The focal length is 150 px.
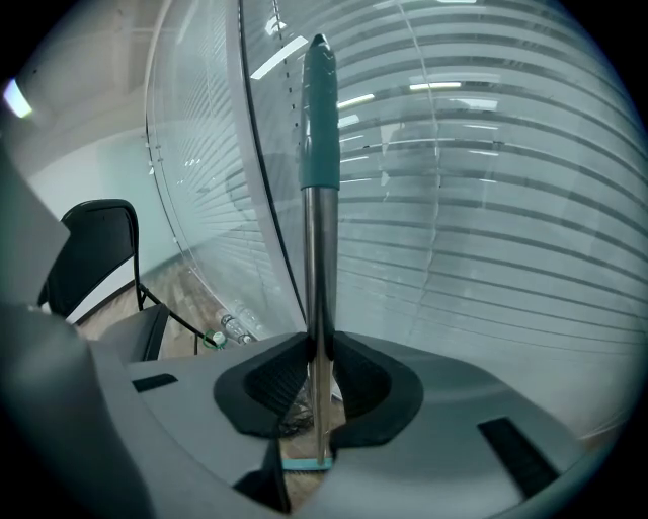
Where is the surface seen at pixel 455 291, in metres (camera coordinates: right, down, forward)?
(0.140, 0.037, 0.130)

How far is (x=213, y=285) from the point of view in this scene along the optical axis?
3.164ft

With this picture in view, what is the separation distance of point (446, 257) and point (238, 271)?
540 mm

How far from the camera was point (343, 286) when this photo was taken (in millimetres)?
224

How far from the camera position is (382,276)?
17.7 centimetres

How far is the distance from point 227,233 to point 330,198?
16.14 inches

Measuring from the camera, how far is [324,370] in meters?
0.102

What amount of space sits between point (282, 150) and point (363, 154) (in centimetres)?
9.9

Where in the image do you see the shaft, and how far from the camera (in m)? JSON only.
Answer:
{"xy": [319, 233], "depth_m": 0.090}

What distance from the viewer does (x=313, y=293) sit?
0.097 metres

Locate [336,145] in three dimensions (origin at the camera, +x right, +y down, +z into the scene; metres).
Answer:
(0.009, -0.068, 0.082)

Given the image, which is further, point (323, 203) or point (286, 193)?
point (286, 193)

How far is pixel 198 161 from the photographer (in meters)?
0.309

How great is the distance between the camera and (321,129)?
79mm

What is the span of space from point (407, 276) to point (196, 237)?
0.907 metres

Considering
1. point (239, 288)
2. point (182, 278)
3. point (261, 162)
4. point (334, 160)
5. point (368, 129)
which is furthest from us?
point (182, 278)

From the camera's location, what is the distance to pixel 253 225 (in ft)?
0.953

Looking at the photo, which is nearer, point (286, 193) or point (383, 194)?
point (383, 194)
